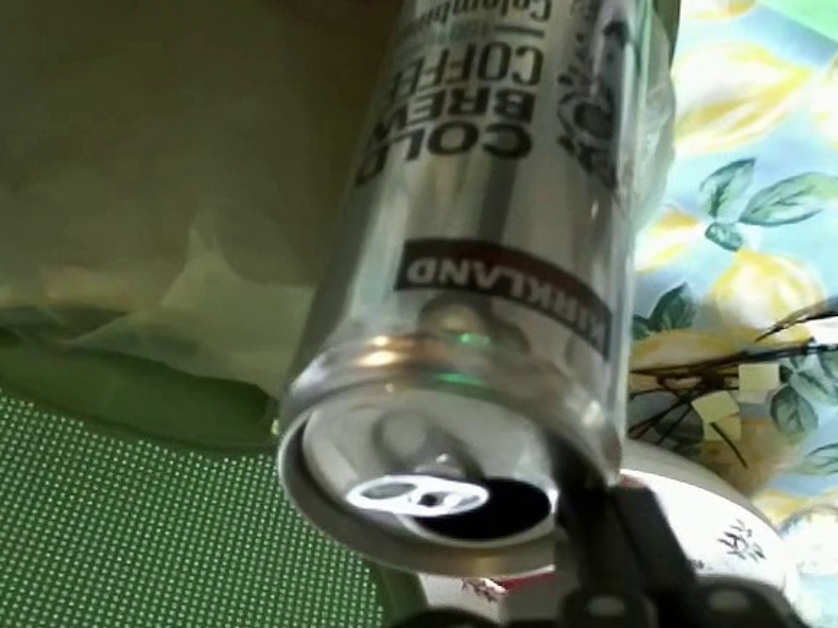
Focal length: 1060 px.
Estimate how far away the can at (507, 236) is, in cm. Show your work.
Physical size ≈ 5.0 cm
Opposite edges: (344, 209), (631, 257)
Size in pixels = √((631 - 344)² + (257 - 209)²) = 291 px
Depth = focal length × physical size / size in pixels = 1060 × 5.0 / 291 = 18.2 cm
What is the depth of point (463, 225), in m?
0.17
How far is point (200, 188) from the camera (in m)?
0.39
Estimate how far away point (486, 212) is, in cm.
16.8
